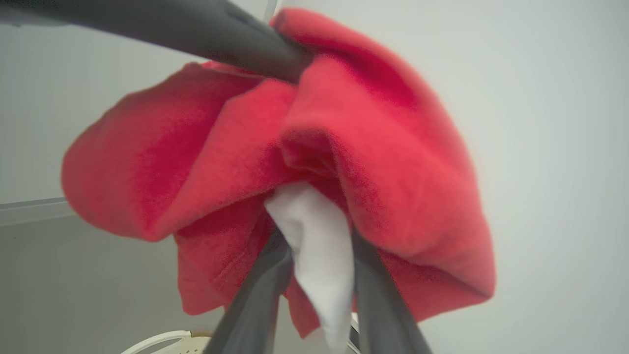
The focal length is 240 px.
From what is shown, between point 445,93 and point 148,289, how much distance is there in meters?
0.760

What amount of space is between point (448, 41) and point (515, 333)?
535mm

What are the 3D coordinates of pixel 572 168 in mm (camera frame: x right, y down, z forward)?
(388, -11, 345)

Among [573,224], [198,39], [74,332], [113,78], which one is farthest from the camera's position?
[113,78]

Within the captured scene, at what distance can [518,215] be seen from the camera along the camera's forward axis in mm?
393

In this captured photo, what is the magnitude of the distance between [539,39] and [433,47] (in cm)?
15.8

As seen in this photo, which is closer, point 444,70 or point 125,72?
point 444,70

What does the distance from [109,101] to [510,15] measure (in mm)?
800

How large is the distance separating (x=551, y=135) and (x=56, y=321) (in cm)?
91.4

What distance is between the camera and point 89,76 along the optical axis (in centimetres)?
48.7

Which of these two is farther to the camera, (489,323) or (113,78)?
(113,78)

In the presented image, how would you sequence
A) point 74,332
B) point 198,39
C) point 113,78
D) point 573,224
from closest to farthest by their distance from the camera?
point 198,39 < point 573,224 < point 74,332 < point 113,78

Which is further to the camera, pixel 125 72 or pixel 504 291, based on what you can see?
pixel 125 72

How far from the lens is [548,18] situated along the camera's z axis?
0.343 metres

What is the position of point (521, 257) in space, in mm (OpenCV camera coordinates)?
(350, 136, 395)

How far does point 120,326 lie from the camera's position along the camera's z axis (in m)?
0.469

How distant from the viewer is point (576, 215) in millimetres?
347

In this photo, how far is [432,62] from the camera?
0.452m

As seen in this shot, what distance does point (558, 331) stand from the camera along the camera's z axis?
369 mm

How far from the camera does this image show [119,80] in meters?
0.526

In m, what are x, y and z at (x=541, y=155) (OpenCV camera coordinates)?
(0.358, -0.033, 0.367)

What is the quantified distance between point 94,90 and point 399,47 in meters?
0.653

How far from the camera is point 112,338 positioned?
1.470ft
